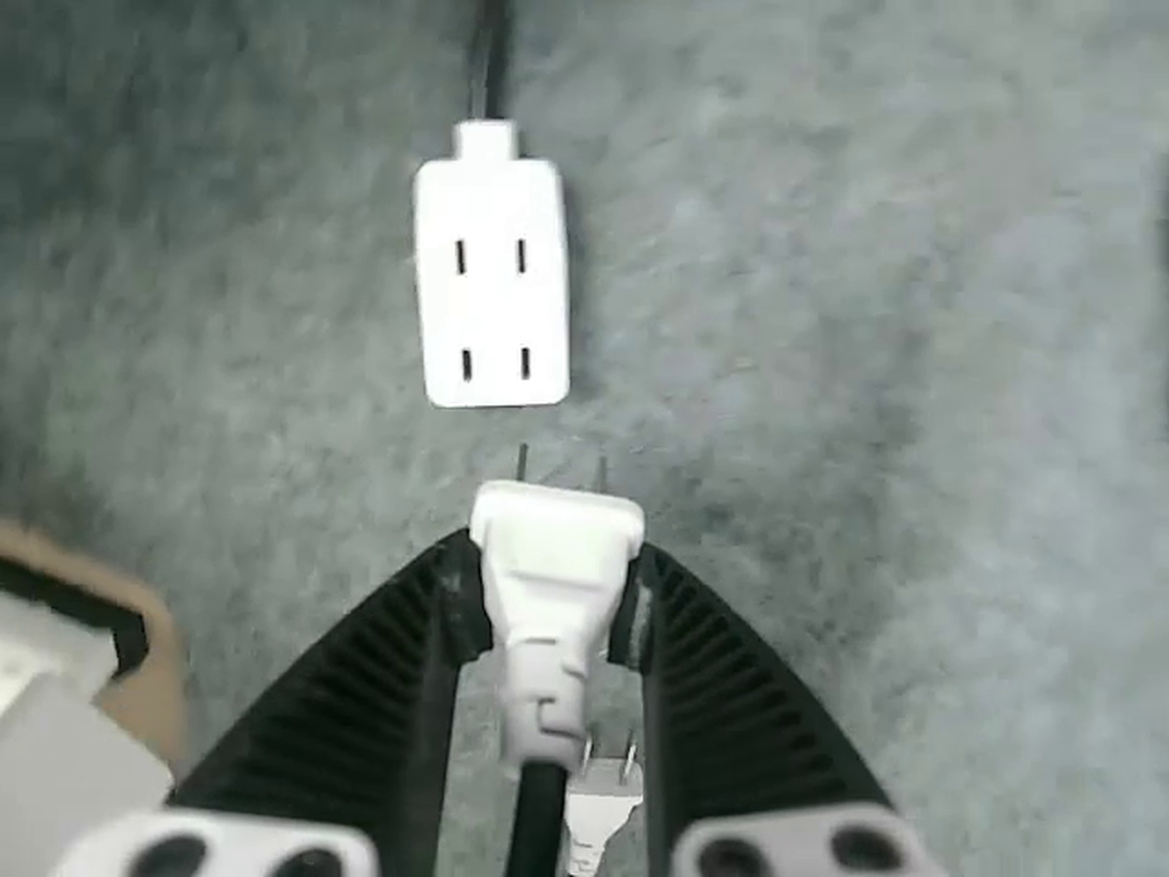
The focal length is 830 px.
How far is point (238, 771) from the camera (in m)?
0.08
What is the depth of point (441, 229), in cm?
16.9
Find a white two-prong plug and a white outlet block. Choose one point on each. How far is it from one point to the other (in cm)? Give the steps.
White two-prong plug: pixel (558, 541), depth: about 12.0 cm
White outlet block: pixel (488, 284), depth: about 17.4 cm
Offset in the image plane: about 5.0 cm
Depth offset = 17.4 - 12.0 = 5.4 cm
Distance = sqrt(offset in the image plane^2 + depth offset^2) = sqrt(5.0^2 + 5.4^2) = 7.4 cm
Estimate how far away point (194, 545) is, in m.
0.21
